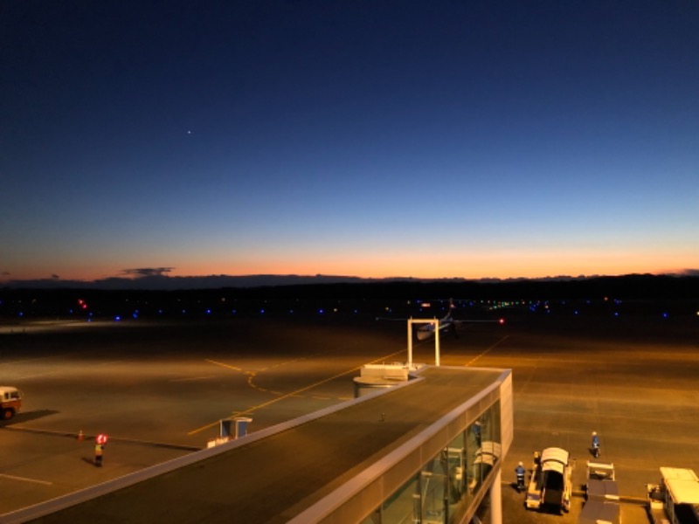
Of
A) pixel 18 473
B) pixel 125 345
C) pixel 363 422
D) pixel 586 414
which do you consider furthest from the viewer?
pixel 125 345

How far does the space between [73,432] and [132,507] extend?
2498 centimetres

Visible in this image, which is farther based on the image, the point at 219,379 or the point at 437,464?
the point at 219,379

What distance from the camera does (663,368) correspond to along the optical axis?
57719 millimetres

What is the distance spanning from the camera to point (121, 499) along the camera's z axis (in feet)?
29.0

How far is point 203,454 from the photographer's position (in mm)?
10961

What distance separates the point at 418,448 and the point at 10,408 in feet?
102

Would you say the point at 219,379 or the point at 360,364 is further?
the point at 360,364

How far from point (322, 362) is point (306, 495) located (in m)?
52.0

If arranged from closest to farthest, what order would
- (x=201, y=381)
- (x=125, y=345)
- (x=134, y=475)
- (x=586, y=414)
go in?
(x=134, y=475) → (x=586, y=414) → (x=201, y=381) → (x=125, y=345)

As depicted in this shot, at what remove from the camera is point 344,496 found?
8.06m

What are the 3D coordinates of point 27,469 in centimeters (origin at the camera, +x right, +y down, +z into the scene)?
(-1357, 874, 2353)

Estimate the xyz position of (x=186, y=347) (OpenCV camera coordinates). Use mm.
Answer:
(-21831, 11413, 74812)

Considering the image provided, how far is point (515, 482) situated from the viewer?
2412 cm

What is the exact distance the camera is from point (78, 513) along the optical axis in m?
8.18

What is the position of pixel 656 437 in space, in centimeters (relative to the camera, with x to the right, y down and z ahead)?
(1696, 968, 3084)

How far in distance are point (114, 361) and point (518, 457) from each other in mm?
46937

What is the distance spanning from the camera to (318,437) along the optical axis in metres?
13.0

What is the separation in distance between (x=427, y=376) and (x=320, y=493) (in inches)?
632

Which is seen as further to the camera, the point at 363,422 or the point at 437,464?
the point at 363,422

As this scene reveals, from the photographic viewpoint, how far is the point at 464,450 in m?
14.8

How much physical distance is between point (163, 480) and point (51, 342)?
261 ft

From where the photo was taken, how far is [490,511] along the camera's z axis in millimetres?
19672
